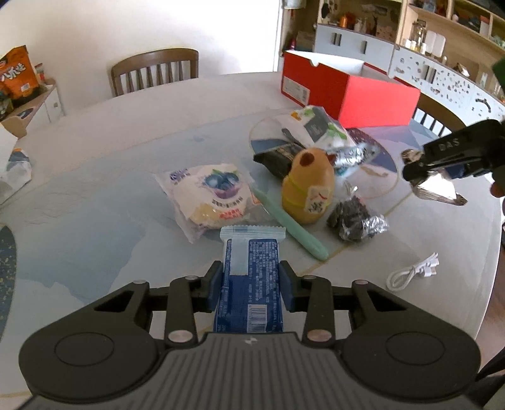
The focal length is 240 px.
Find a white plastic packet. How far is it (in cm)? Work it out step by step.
Pixel: (209, 197)
Endpoints: (175, 208), (248, 185)
Size in pixels = sqrt((248 - 175)^2 + (208 - 185)^2) = 77 px
True size ≈ 6.6 cm
Distance = focal length * true size / size in pixels = 240 * 6.6 / 77 = 20.6 cm
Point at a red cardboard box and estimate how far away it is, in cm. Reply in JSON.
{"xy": [356, 94], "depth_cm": 33.3}
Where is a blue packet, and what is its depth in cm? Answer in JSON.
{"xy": [249, 306], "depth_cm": 12.5}
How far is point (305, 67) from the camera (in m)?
0.395
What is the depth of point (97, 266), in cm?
17.7
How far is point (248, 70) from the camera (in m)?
1.250
